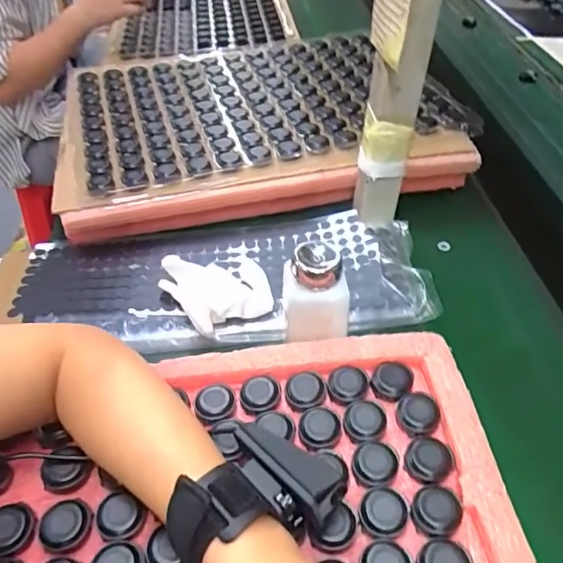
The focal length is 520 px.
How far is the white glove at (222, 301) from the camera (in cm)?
51.0
